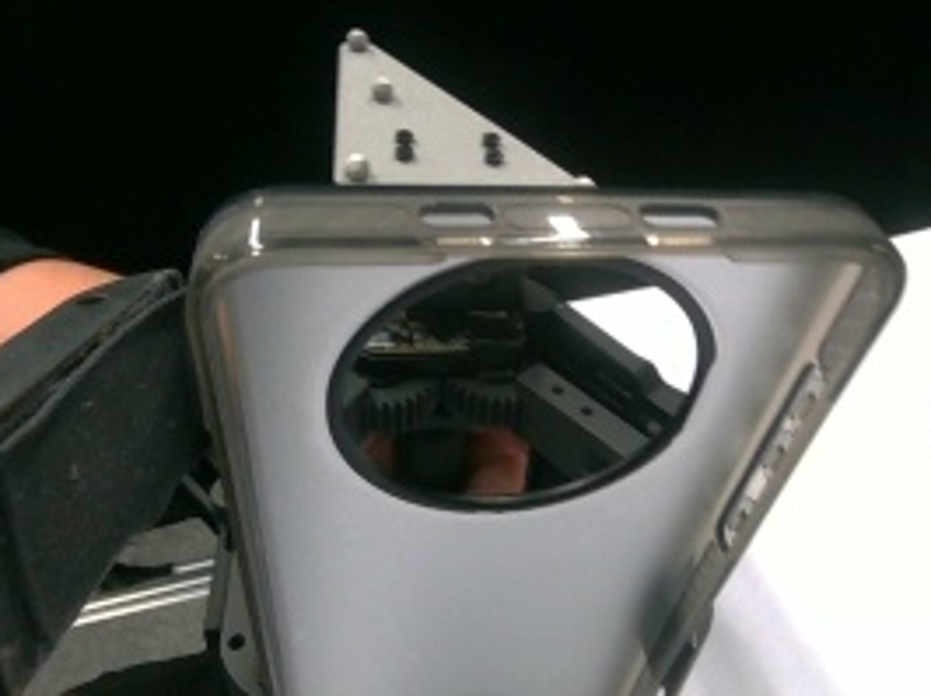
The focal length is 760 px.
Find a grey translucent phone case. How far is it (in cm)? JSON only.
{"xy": [400, 557], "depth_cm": 12.3}
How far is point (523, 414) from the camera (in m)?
0.19
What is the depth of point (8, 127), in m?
0.97
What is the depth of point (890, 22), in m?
1.24
